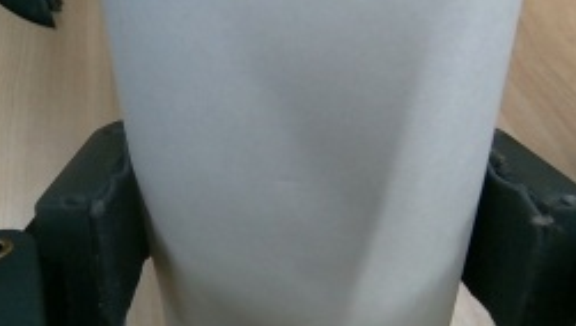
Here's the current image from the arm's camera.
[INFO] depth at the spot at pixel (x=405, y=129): 2.3 inches
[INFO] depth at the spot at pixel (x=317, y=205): 2.5 inches
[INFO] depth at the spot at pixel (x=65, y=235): 2.6 inches
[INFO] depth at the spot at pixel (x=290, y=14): 2.0 inches
